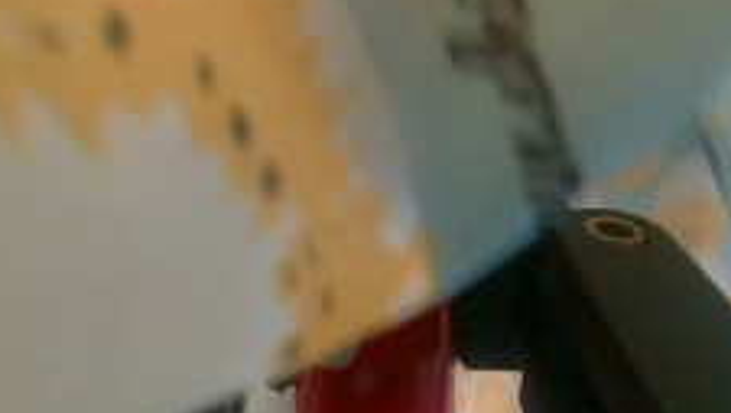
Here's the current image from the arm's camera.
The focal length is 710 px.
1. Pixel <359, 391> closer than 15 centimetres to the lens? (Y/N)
Y.
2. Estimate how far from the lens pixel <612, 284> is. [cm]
Estimated at 7 centimetres.
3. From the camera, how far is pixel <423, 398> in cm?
Approximately 9 centimetres.
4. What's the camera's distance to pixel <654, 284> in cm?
Approximately 7 centimetres.
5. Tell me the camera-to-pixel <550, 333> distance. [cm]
About 8 centimetres.
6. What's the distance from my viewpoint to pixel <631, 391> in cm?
About 6 centimetres from the camera.
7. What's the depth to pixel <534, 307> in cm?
Approximately 8 centimetres.
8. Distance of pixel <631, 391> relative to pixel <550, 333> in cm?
approx 2 centimetres
